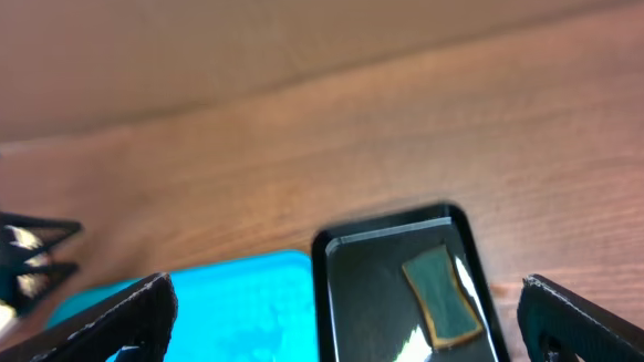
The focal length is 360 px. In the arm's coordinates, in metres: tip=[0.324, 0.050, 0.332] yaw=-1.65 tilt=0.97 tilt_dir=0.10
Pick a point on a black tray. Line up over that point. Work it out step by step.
Black tray: at (369, 316)
Spot straight below the gripper: (425, 347)
Gap right in the image ≈ -0.063 m
Gap up in the image ≈ 0.033 m
Image right, in the arm's axes = (cos(yaw), sin(yaw)) = (cos(-1.65), sin(-1.65)) = (-0.079, -0.997)
Image up, in the arm's axes = (-sin(yaw), cos(yaw)) = (0.997, -0.079)
Move = gap right × image right + gap up × image up = -0.063 × (-0.079, -0.997) + 0.033 × (0.997, -0.079) = (0.038, 0.060) m
Goal = tip + move = (0.324, 0.050) + (0.038, 0.060) = (0.362, 0.110) m
Length of the move = √(0.038² + 0.060²) = 0.071 m
Lined up before moving (within 0.02 m)? 0.071 ≥ 0.02, so no
